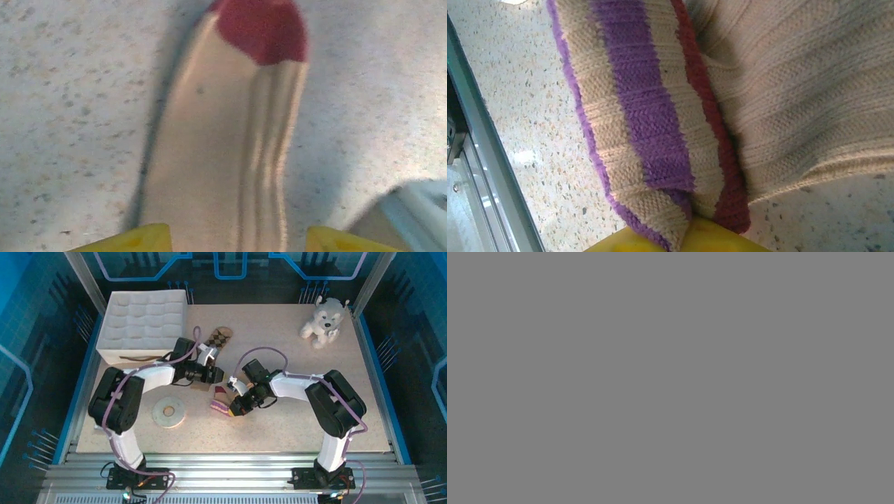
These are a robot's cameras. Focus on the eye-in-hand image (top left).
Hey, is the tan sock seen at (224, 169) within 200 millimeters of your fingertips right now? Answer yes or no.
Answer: yes
